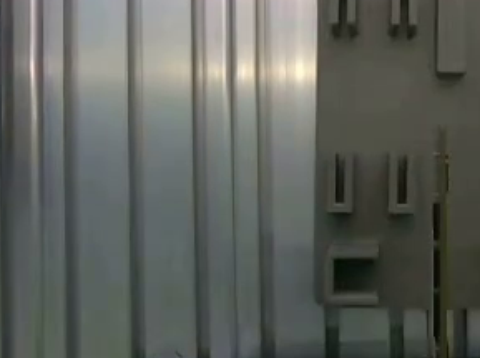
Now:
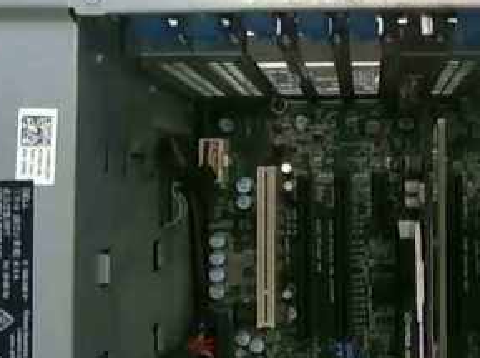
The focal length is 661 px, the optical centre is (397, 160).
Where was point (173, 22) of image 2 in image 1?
out of view
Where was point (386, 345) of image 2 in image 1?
out of view
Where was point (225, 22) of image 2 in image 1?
out of view
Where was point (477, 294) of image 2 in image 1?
out of view
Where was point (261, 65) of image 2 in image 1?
out of view
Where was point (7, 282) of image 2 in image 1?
out of view
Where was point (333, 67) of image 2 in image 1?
out of view
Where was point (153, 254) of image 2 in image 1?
out of view
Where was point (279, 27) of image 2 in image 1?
out of view
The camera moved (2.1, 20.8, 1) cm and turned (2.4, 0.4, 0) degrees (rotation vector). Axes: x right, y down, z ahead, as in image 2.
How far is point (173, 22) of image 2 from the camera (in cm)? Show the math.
Match in image 1: out of view, so can't triangulate
Depth by eye ≈ 25.1 cm
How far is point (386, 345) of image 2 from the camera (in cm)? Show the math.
Match in image 1: out of view, so can't triangulate
Depth by eye ≈ 36.0 cm
